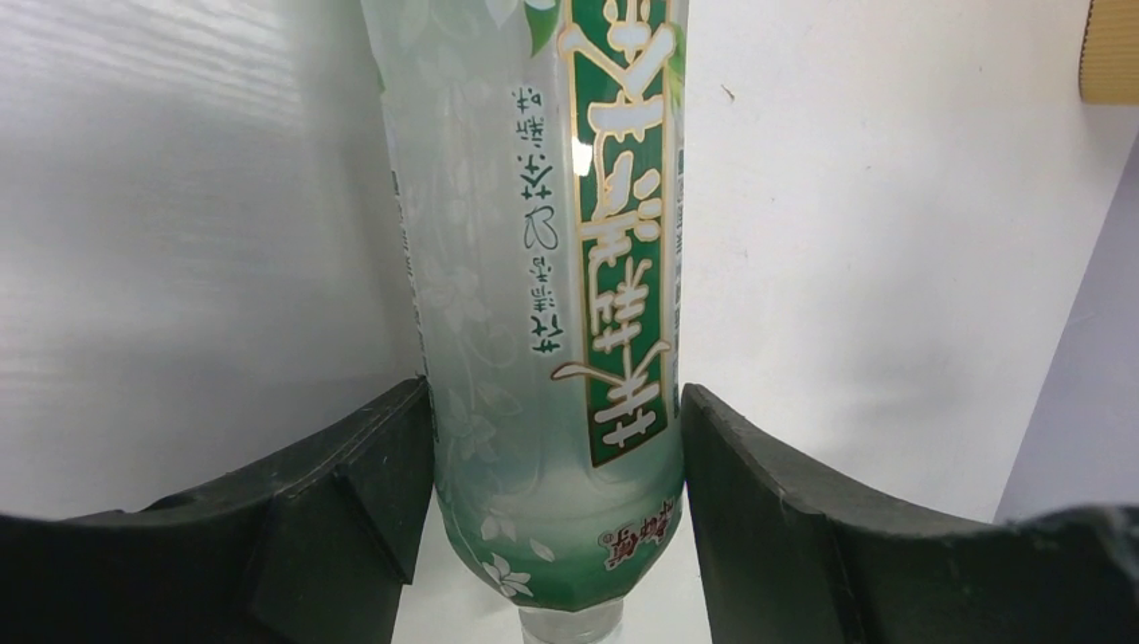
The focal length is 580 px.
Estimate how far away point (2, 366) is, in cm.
10.6
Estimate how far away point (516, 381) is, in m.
0.109
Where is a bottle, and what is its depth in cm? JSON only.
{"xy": [532, 83], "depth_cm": 9.0}
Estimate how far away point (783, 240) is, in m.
0.247
